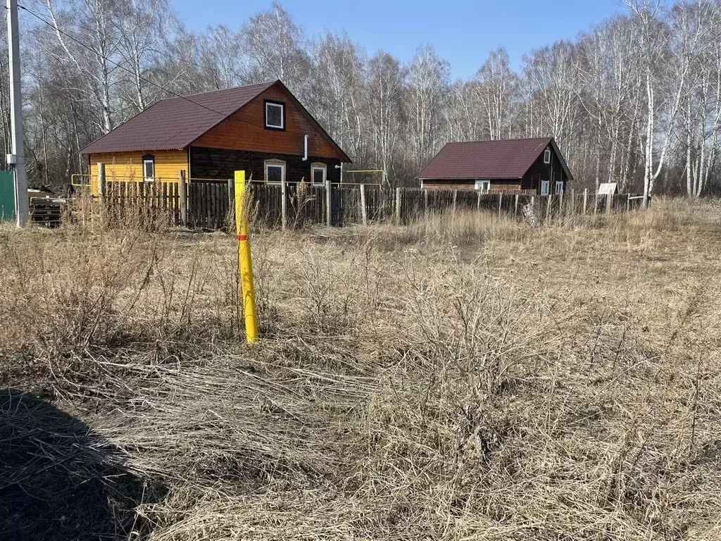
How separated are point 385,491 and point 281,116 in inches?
833

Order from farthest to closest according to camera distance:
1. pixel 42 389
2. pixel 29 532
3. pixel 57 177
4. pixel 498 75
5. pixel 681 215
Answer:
1. pixel 498 75
2. pixel 57 177
3. pixel 681 215
4. pixel 42 389
5. pixel 29 532

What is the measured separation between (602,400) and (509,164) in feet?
102

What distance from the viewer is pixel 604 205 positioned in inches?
867

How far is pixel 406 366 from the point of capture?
11.6 ft

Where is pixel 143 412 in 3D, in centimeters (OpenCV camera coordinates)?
(-129, 84, 302)

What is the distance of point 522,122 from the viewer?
49500mm

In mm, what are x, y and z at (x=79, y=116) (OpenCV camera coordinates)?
(-22880, -12545, 41406)

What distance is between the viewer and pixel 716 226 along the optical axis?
1702 centimetres

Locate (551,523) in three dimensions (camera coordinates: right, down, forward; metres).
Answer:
(0.78, 1.02, 2.06)

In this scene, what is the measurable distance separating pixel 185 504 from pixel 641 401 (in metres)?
2.31

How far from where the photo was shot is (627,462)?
7.70ft

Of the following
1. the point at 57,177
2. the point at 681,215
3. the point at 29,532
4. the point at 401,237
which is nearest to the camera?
the point at 29,532

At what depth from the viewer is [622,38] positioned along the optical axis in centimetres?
3441

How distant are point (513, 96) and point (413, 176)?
13.6 m

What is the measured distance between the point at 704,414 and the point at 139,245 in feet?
14.0

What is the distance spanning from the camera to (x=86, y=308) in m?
3.68

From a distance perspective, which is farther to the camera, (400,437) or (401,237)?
(401,237)

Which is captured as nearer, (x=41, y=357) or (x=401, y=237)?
(x=41, y=357)

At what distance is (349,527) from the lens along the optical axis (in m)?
2.04

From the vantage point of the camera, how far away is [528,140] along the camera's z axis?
32531 mm

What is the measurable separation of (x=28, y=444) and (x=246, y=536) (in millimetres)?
1512

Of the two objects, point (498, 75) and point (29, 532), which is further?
point (498, 75)
